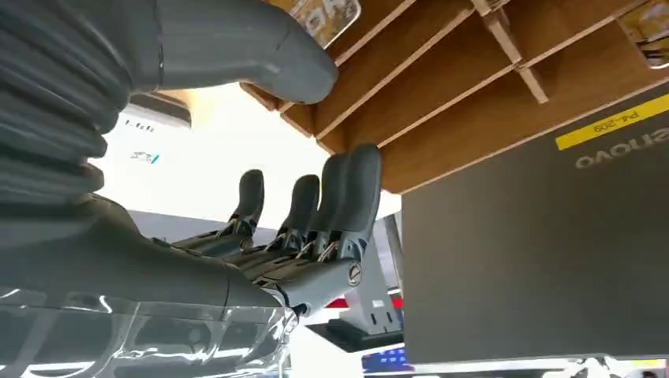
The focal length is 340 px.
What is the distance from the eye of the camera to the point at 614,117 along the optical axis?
0.219 meters

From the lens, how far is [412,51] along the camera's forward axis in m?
0.147

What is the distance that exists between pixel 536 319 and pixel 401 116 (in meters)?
0.151

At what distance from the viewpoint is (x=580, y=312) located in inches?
7.63

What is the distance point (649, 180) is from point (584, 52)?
0.331 feet

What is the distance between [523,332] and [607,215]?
0.087m

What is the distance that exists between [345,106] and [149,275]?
128 mm

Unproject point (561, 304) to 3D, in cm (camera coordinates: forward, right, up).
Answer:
(20.2, 13.5, -6.7)

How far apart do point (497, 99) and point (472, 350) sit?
0.163 m

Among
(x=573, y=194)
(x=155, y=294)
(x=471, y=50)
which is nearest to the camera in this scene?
(x=155, y=294)

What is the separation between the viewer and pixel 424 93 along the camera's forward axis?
17.2 centimetres

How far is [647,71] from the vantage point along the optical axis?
0.129 metres

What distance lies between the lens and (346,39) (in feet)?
0.487

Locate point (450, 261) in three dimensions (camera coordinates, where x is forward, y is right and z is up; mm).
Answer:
(262, 89, -54)

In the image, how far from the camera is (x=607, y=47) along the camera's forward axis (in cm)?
14.1

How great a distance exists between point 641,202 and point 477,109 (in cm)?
11.2

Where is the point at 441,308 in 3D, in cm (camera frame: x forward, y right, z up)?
(25.4, 7.9, -8.7)

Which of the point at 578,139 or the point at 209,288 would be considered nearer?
the point at 209,288

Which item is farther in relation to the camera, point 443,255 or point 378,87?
point 443,255

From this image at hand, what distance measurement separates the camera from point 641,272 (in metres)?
0.181

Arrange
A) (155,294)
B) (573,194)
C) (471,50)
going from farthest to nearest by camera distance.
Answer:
(573,194), (471,50), (155,294)

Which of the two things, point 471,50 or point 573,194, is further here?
point 573,194

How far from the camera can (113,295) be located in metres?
0.067
